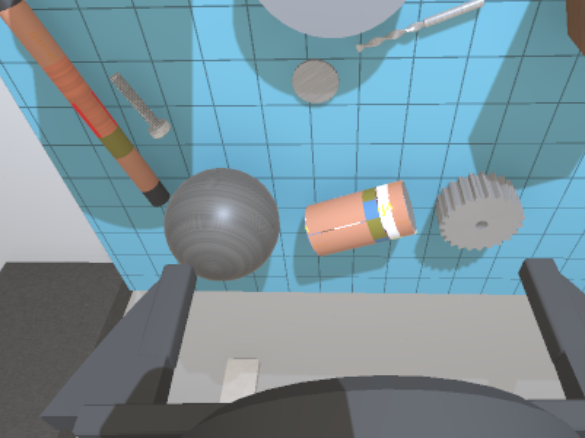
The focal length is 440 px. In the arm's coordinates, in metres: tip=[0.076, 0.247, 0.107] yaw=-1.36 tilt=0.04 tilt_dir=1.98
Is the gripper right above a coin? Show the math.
Coin: at (315, 81)
Spot straight below the gripper: (351, 60)
Offset right in the picture ≈ -0.017 m
Offset up in the picture ≈ -0.010 m
Picture right, in the arm's axes = (cos(yaw), sin(yaw)) = (cos(-1.36), sin(-1.36)) = (0.209, -0.978)
Picture up, in the arm's axes = (-sin(yaw), cos(yaw)) = (0.978, 0.209)
Move = offset right · picture right + offset up · picture up = -0.017 · (0.209, -0.978) + (-0.010) · (0.978, 0.209) = (-0.013, 0.015) m
Goal = tip + move = (0.076, 0.247) + (-0.013, 0.015) = (0.063, 0.262) m
Length of the move = √((-0.013)² + 0.015²) = 0.01985 m
Lined up (within 0.02 m)? 0.01985 < 0.02, so yes
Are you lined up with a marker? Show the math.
Marker: at (73, 88)
Spot straight below the gripper: (351, 60)
Offset right in the picture ≈ -0.137 m
Offset up in the picture ≈ -0.008 m
Picture right, in the arm's axes = (cos(yaw), sin(yaw)) = (cos(-1.36), sin(-1.36)) = (0.209, -0.978)
Picture up, in the arm's axes = (-sin(yaw), cos(yaw)) = (0.978, 0.209)
Move = offset right · picture right + offset up · picture up = -0.137 · (0.209, -0.978) + (-0.008) · (0.978, 0.209) = (-0.036, 0.132) m
Goal = tip + move = (0.076, 0.247) + (-0.036, 0.132) = (0.040, 0.379) m
Length of the move = √((-0.036)² + 0.132²) = 0.137 m
Lined up (within 0.02 m)? 0.137 ≥ 0.02, so no
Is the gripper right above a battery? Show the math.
Battery: at (361, 219)
Spot straight below the gripper: (351, 60)
Offset right in the picture ≈ 0.007 m
Offset up in the picture ≈ -0.082 m
Picture right, in the arm's axes = (cos(yaw), sin(yaw)) = (cos(-1.36), sin(-1.36)) = (0.209, -0.978)
Picture up, in the arm's axes = (-sin(yaw), cos(yaw)) = (0.978, 0.209)
Move = offset right · picture right + offset up · picture up = 0.007 · (0.209, -0.978) + (-0.082) · (0.978, 0.209) = (-0.079, -0.024) m
Goal = tip + move = (0.076, 0.247) + (-0.079, -0.024) = (-0.003, 0.223) m
Length of the move = √((-0.079)² + (-0.024)²) = 0.083 m
Lined up (within 0.02 m)? 0.083 ≥ 0.02, so no
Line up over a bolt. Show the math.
Bolt: at (142, 107)
Spot straight below the gripper: (351, 60)
Offset right in the picture ≈ -0.108 m
Offset up in the picture ≈ -0.021 m
Picture right, in the arm's axes = (cos(yaw), sin(yaw)) = (cos(-1.36), sin(-1.36)) = (0.209, -0.978)
Picture up, in the arm's axes = (-sin(yaw), cos(yaw)) = (0.978, 0.209)
Move = offset right · picture right + offset up · picture up = -0.108 · (0.209, -0.978) + (-0.021) · (0.978, 0.209) = (-0.043, 0.101) m
Goal = tip + move = (0.076, 0.247) + (-0.043, 0.101) = (0.033, 0.348) m
Length of the move = √((-0.043)² + 0.101²) = 0.110 m
Lined up already (within 0.02 m)? 0.110 ≥ 0.02, so no
